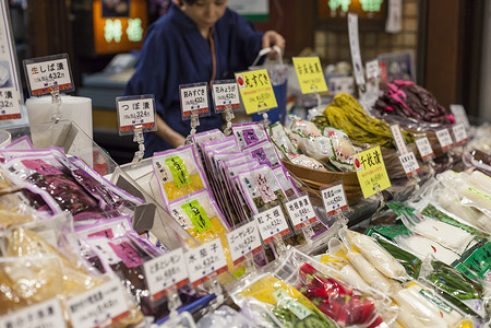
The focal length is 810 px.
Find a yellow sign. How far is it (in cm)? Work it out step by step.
Pixel: (371, 172)
Opposite edges: (367, 150), (374, 194)
Size in the image = √((374 - 367)² + (194 - 150)²) = 45 px
Actual size ≈ 13.2 cm
Distance from the camera = focal length × actual size / size in the image = 810 × 13.2 / 45 = 237.6 cm
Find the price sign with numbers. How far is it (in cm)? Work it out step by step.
Pixel: (166, 272)
Opposite edges: (148, 291), (183, 253)
Size in the image = √((183 - 148)² + (291 - 253)²) = 52 px
Actual size ≈ 11.1 cm
Distance from the camera = focal length × actual size / size in the image = 810 × 11.1 / 52 = 172.9 cm
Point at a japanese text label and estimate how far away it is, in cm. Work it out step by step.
Pixel: (255, 91)
Opposite edges: (246, 72), (265, 109)
Size in the image = √((265 - 246)² + (109 - 72)²) = 42 px
Actual size ≈ 12.5 cm
Distance from the camera = focal length × actual size / size in the image = 810 × 12.5 / 42 = 241.1 cm
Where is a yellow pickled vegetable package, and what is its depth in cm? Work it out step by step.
Pixel: (178, 173)
Opposite edges: (171, 150), (184, 196)
Size in the image = √((184 - 171)² + (196 - 150)²) = 48 px
Actual size ≈ 12.2 cm
Distance from the camera = focal length × actual size / size in the image = 810 × 12.2 / 48 = 205.9 cm
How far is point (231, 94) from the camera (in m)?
2.306
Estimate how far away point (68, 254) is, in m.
1.731
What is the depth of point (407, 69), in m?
3.613
